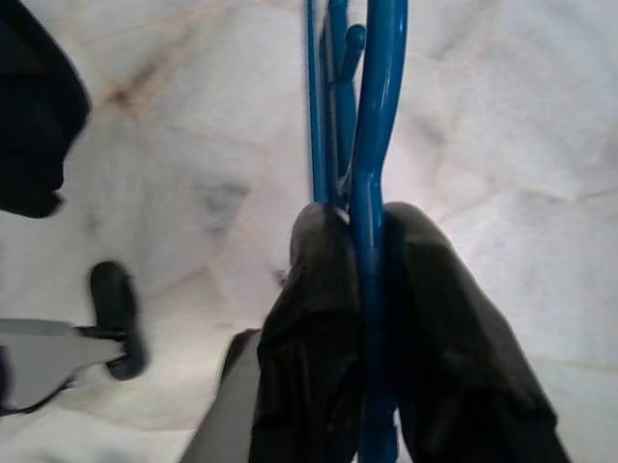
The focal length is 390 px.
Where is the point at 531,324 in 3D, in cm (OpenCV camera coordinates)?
(38.1, 17.2, 66.0)

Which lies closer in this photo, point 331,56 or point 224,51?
point 331,56

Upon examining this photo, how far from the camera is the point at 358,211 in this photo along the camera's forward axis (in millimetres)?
78

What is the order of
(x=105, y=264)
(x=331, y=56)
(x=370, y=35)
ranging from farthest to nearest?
(x=105, y=264) → (x=331, y=56) → (x=370, y=35)

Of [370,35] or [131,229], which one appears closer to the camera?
[370,35]

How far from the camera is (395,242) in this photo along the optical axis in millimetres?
73

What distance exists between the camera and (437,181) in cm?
65.1

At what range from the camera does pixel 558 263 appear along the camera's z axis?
0.66 m

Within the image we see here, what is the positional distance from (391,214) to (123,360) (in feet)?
2.07

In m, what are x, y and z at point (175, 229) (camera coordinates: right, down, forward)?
(-0.219, 0.008, 0.641)

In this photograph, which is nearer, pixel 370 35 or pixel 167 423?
pixel 370 35

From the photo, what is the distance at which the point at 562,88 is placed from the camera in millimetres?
657

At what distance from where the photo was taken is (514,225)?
65.6 centimetres

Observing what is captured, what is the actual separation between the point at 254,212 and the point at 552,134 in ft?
1.71

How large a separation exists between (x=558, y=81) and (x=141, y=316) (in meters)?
0.80

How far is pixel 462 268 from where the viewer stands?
0.07m

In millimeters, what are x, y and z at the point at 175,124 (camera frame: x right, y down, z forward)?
(-219, -164, 641)

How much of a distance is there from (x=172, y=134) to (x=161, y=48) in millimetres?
143

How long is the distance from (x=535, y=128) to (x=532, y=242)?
193mm

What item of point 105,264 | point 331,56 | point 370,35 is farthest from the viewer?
point 105,264

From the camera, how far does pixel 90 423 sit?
633 millimetres

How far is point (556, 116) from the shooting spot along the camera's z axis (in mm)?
658

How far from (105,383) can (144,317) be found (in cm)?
12.4
